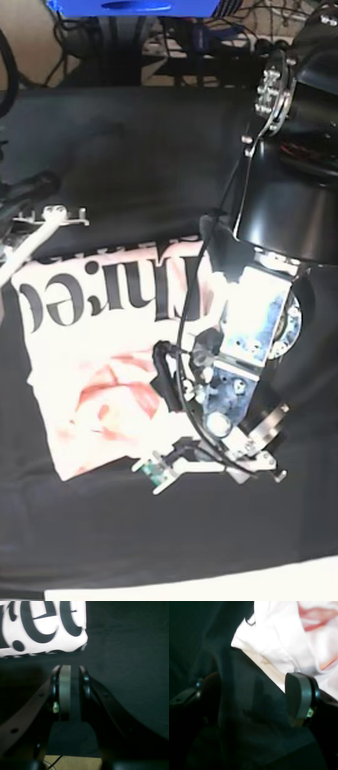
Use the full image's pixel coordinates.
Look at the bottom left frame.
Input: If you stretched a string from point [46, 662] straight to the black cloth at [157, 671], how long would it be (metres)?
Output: 0.177m
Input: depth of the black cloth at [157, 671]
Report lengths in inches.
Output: 8.6in
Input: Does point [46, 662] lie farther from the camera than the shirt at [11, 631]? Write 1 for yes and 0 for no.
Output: 1
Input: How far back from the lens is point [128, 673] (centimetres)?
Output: 21.3cm
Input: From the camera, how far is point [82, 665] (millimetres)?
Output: 202mm
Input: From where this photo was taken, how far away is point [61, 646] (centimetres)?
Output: 16.0cm
